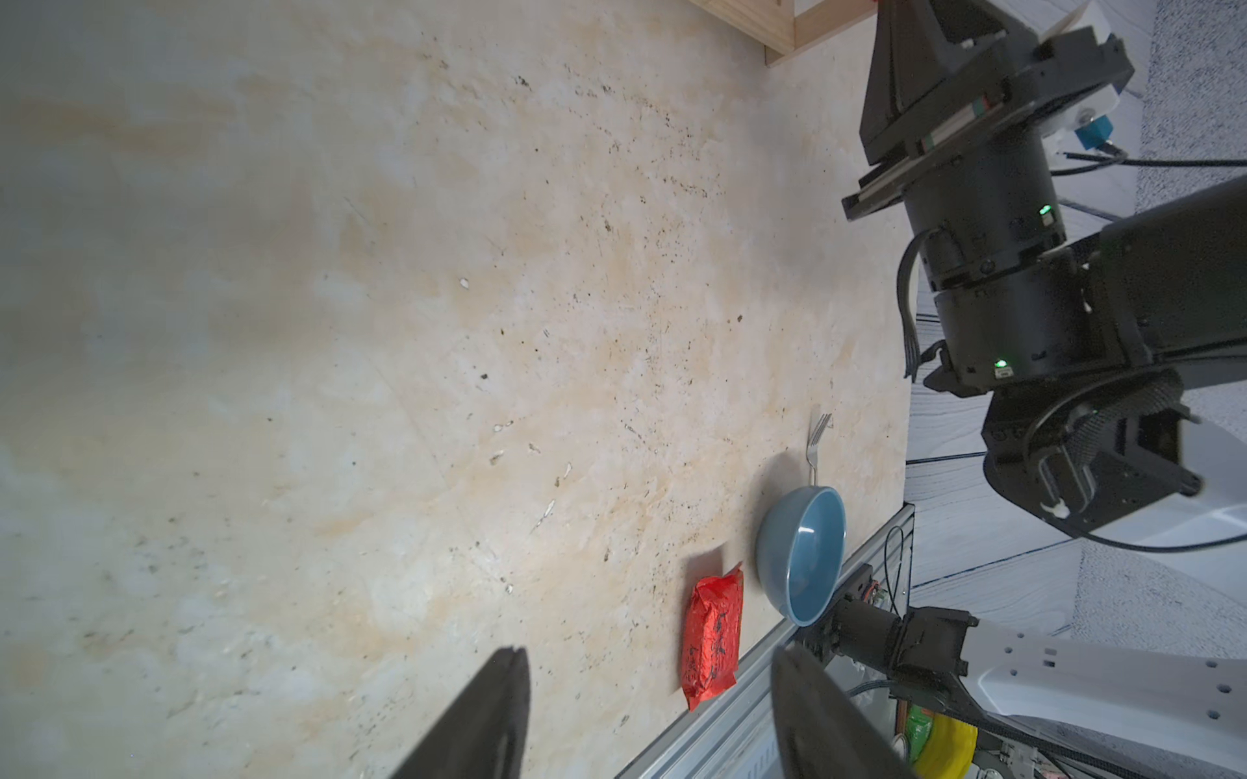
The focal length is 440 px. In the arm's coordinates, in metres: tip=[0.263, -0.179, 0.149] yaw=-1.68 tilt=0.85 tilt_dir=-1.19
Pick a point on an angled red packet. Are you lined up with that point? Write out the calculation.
Angled red packet: at (712, 620)
Spot straight below the gripper: (420, 511)
Error right in the picture ~ 0.180 m
Error up in the picture ~ -0.112 m
Picture right, in the arm's axes = (cos(yaw), sin(yaw)) = (cos(-1.68), sin(-1.68)) = (-0.109, -0.994)
Picture up, in the arm's axes = (-sin(yaw), cos(yaw)) = (0.994, -0.109)
Move = error right * picture right + error up * picture up = 0.180 * (-0.109, -0.994) + (-0.112) * (0.994, -0.109) = (-0.131, -0.167) m
New position = tip + move = (0.263, -0.179) + (-0.131, -0.167) = (0.132, -0.346) m
Length of the move = sqrt((-0.131)**2 + (-0.167)**2) = 0.212 m
Lined up (within 0.02 m)? 0.212 >= 0.02, so no
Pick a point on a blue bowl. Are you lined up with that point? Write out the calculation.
Blue bowl: at (790, 558)
Spot straight below the gripper: (420, 511)
Error right in the picture ~ 0.259 m
Error up in the picture ~ -0.087 m
Picture right, in the arm's axes = (cos(yaw), sin(yaw)) = (cos(-1.68), sin(-1.68)) = (-0.109, -0.994)
Picture up, in the arm's axes = (-sin(yaw), cos(yaw)) = (0.994, -0.109)
Move = error right * picture right + error up * picture up = 0.259 * (-0.109, -0.994) + (-0.087) * (0.994, -0.109) = (-0.115, -0.248) m
New position = tip + move = (0.263, -0.179) + (-0.115, -0.248) = (0.148, -0.427) m
Length of the move = sqrt((-0.115)**2 + (-0.248)**2) = 0.273 m
Lined up (within 0.02 m)? 0.273 >= 0.02, so no
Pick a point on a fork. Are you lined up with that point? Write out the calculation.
Fork: at (820, 426)
Spot straight below the gripper: (420, 511)
Error right in the picture ~ 0.381 m
Error up in the picture ~ -0.003 m
Picture right, in the arm's axes = (cos(yaw), sin(yaw)) = (cos(-1.68), sin(-1.68)) = (-0.109, -0.994)
Picture up, in the arm's axes = (-sin(yaw), cos(yaw)) = (0.994, -0.109)
Move = error right * picture right + error up * picture up = 0.381 * (-0.109, -0.994) + (-0.003) * (0.994, -0.109) = (-0.045, -0.378) m
New position = tip + move = (0.263, -0.179) + (-0.045, -0.378) = (0.218, -0.557) m
Length of the move = sqrt((-0.045)**2 + (-0.378)**2) = 0.381 m
Lined up (within 0.02 m)? 0.381 >= 0.02, so no
